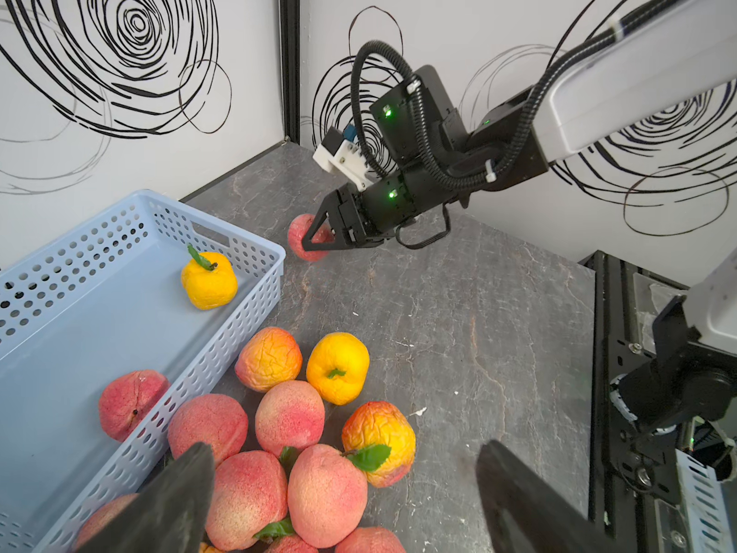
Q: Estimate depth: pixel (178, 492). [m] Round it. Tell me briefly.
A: Close to 0.07 meters.
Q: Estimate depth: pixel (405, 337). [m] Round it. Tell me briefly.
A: Close to 0.44 meters.
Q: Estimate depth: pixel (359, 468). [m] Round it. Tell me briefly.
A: Close to 0.27 meters.
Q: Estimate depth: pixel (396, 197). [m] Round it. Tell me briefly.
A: Close to 0.36 meters.
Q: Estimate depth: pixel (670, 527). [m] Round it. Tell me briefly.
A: Close to 0.34 meters.
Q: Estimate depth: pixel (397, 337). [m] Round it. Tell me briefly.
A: Close to 0.44 meters.
